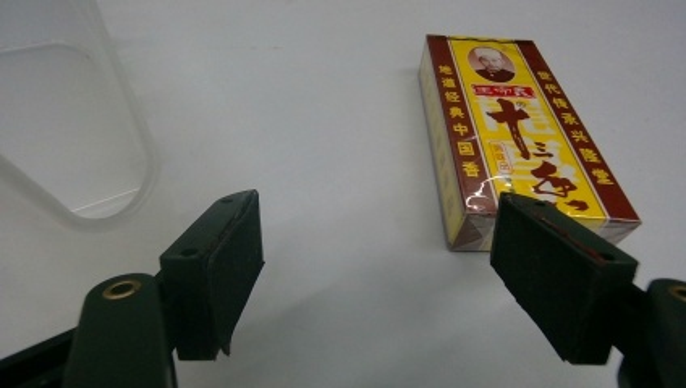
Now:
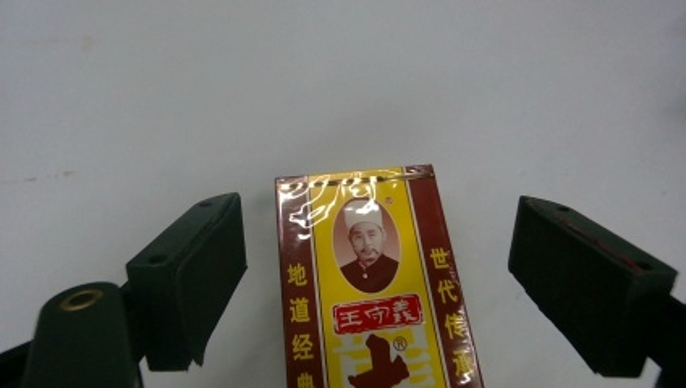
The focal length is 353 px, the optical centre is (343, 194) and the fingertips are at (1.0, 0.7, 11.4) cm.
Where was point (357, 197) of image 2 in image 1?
[482, 46]
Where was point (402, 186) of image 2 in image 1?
[512, 45]
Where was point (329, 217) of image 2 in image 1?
[464, 51]
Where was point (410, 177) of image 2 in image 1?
[517, 42]
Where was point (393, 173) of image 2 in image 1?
[506, 40]
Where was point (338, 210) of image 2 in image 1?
[470, 50]
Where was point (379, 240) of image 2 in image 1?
[499, 63]
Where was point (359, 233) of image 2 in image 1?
[486, 59]
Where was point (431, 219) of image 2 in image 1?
[535, 59]
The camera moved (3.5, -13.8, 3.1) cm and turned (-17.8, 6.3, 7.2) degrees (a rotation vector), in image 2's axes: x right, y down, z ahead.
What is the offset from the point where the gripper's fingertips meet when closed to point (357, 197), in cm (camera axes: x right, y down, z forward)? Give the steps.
Same point in image 1: (482, 46)
Lens distortion: small
With the camera's turn undone = (482, 46) rotated by (17.8, -6.3, -7.2) degrees = (433, -117)
Shift in y = -117 - 197 = -314 px
Pixels from centre = -117 - 194 = -311 px
Depth = (focal length * move down - pixels from centre * move ahead) / shift = (353 * (-13.8) - (-311) * 3.1) / (-314) = (-4871.4 - (-964.1)) / (-314) = -3907.3 / (-314) = 12.4 cm
Right of the camera = (x - centre x) * depth / focal length = (357 - 343) * 12.4 / 353 = 0.5 cm
Down from the camera = (y - centre y) * depth / focal length = (197 - 194) * 12.4 / 353 = 0.1 cm
From the fingertips = (right, down, depth) - fingertips = (0.5, 0.1, 12.4) - (1.0, 0.7, 11.4) = (-0.5, -0.6, 1.0) cm
Between the fingers? maybe
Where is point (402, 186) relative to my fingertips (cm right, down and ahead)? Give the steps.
Same point in image 1: (512, 45)
Lens distortion: small
With the camera's turn undone = (512, 45) rotated by (17.8, -6.3, -7.2) degrees = (467, -120)
Shift in y = -120 - 186 = -306 px
Pixels from centre = -120 - 194 = -314 px
Depth = (focal length * move down - pixels from centre * move ahead) / shift = (353 * (-13.8) - (-314) * 3.1) / (-306) = (-4871.4 - (-973.4)) / (-306) = -3898 / (-306) = 12.7 cm
Right of the camera = (x - centre x) * depth / focal length = (402 - 343) * 12.7 / 353 = 2.1 cm
Down from the camera = (y - centre y) * depth / focal length = (186 - 194) * 12.7 / 353 = -0.3 cm
From the fingertips = (right, down, depth) - fingertips = (2.1, -0.3, 12.7) - (1.0, 0.7, 11.4) = (1.1, -1.0, 1.3) cm
Between the fingers? no
